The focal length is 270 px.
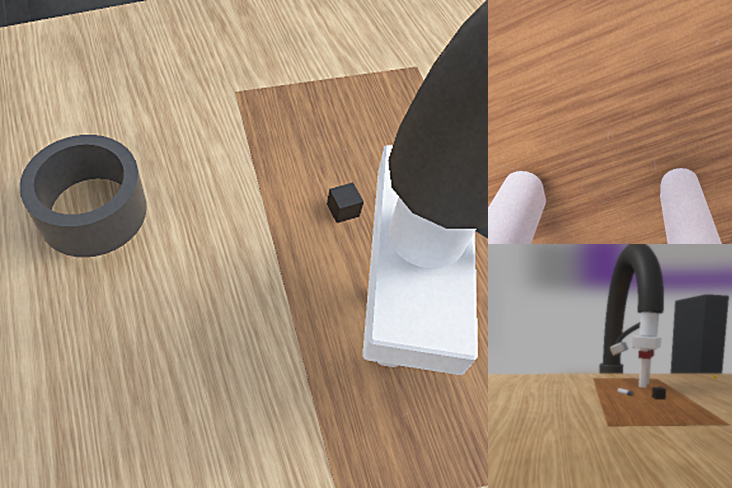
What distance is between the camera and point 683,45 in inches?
3.17

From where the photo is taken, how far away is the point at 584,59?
85mm

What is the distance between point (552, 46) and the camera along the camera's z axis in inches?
3.30

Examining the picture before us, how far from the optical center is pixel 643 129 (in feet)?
0.310

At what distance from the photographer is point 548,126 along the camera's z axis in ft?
0.317

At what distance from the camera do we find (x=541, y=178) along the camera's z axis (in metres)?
0.107

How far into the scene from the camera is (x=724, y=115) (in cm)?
9.0
